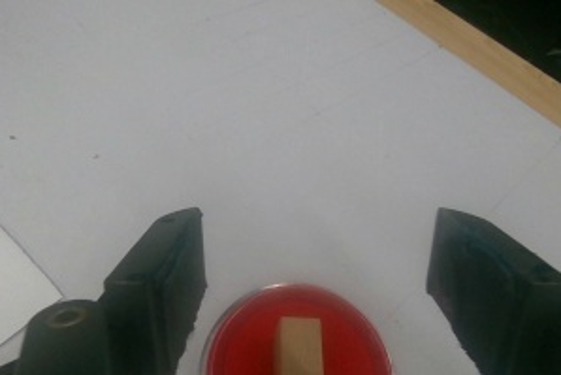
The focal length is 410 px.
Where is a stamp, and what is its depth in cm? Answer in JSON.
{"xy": [298, 370], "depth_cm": 13.9}
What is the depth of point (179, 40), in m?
0.286
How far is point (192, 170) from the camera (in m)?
0.226
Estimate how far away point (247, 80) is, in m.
0.275
